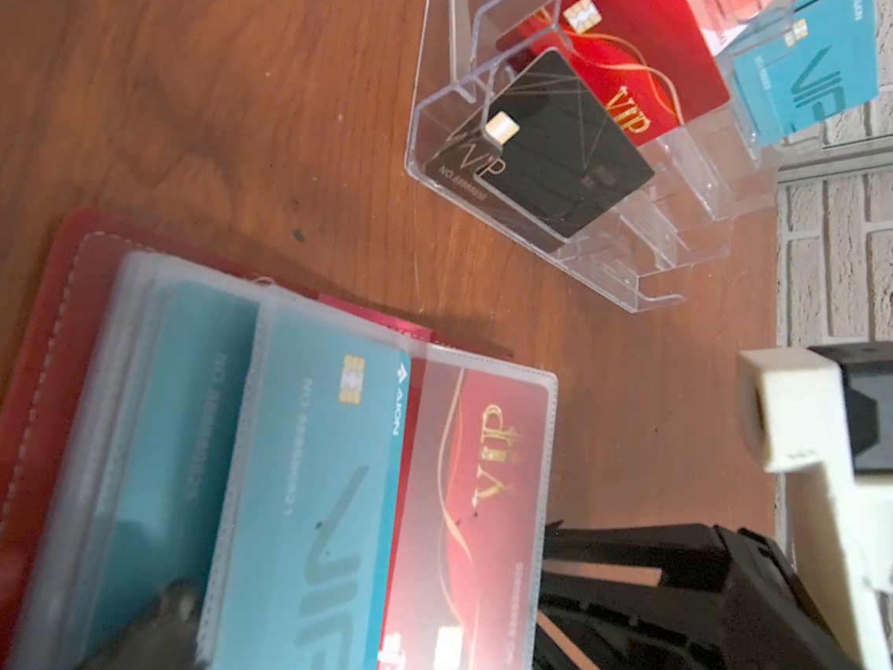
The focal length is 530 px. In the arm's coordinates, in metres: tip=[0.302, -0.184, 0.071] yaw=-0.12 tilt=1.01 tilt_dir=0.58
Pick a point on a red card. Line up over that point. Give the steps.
Red card: pixel (626, 34)
Going straight down, the gripper lands at: (326, 557)
Gap right in the image ≈ 0.081 m
Gap up in the image ≈ 0.139 m
Image right, in the arm's axes = (cos(yaw), sin(yaw)) = (cos(-0.12), sin(-0.12)) = (0.993, -0.120)
Image up, in the arm's axes = (-sin(yaw), cos(yaw)) = (0.120, 0.993)
Move = gap right × image right + gap up × image up = 0.081 × (0.993, -0.120) + 0.139 × (0.120, 0.993) = (0.097, 0.128) m
Target = tip + move = (0.302, -0.184) + (0.097, 0.128) = (0.399, -0.056) m
Length of the move = √(0.097² + 0.128²) = 0.161 m
Lined up to begin with (within 0.02 m)? 0.161 ≥ 0.02, so no
